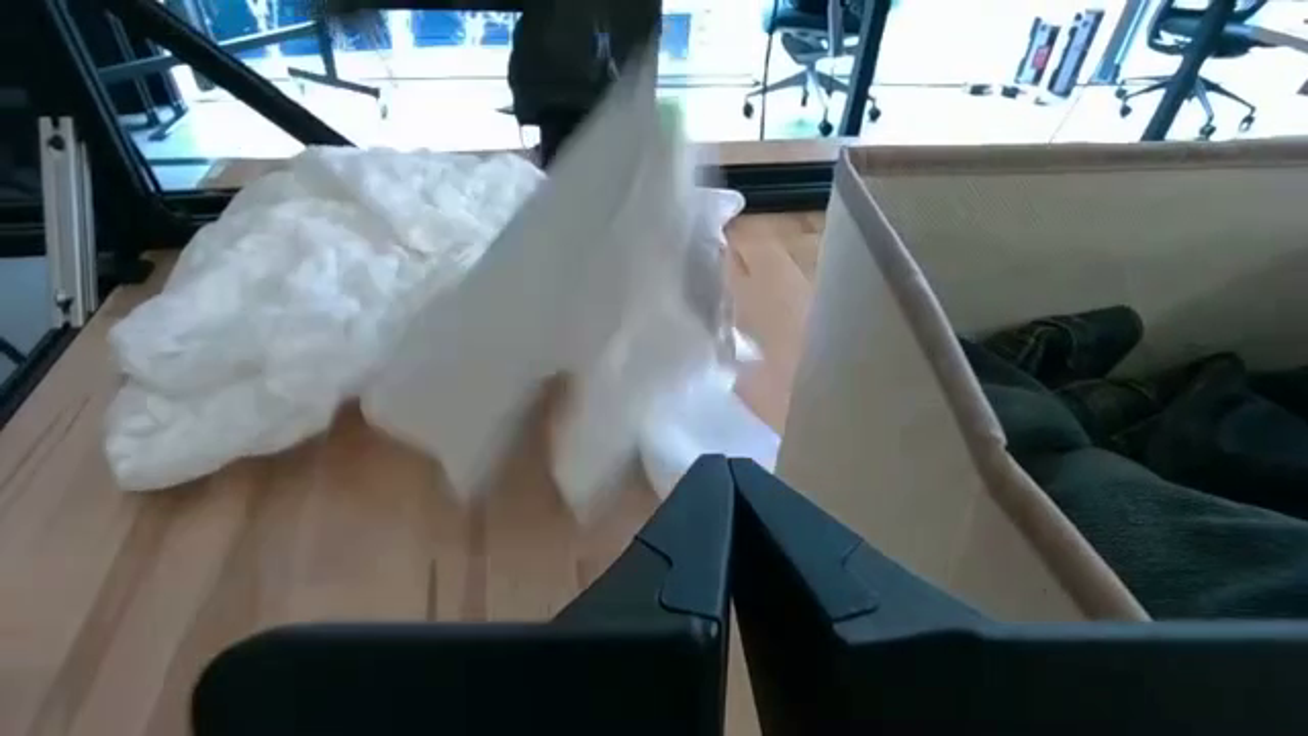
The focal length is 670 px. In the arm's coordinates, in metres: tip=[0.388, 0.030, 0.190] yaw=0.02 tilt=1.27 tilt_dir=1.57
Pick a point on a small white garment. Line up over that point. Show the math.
Small white garment: pixel (360, 227)
Where the gripper would land: below the picture
Gap right in the picture ≈ -0.200 m
Gap up in the picture ≈ 0.318 m
Picture right, in the arm's axes = (cos(yaw), sin(yaw)) = (cos(0.02), sin(0.02)) = (1.000, 0.020)
Picture up, in the arm's axes = (-sin(yaw), cos(yaw)) = (-0.020, 1.000)
Move = gap right · picture right + gap up · picture up = -0.200 · (1.000, 0.020) + 0.318 · (-0.020, 1.000) = (-0.206, 0.314) m
Goal = tip + move = (0.388, 0.030) + (-0.206, 0.314) = (0.182, 0.344) m
Distance to move = √((-0.206)² + 0.314²) = 0.376 m
Lined up before moving (within 0.02 m)? 0.376 ≥ 0.02, so no
